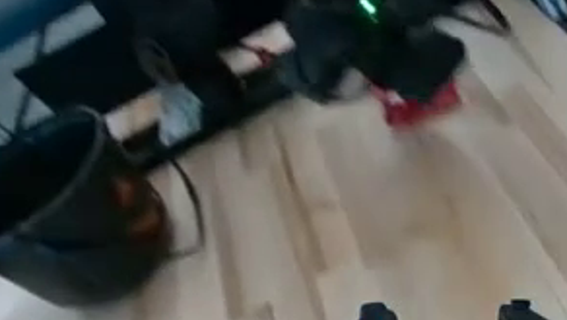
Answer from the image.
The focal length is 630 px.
1. How far into the scene is the spot at pixel (175, 313), counting from the camera?
(1) 59.5 cm (2) 38.5 cm (3) 24.9 cm
1
2. Of the two, the spot at pixel (472, 57) and the spot at pixel (49, 0), which one is farther back?
(1) the spot at pixel (472, 57) (2) the spot at pixel (49, 0)
2
3. What's the as-the-crow-flies distance from the spot at pixel (59, 101) to the spot at pixel (472, 57)?
(1) 218.0 cm (2) 72.3 cm (3) 125.6 cm
3
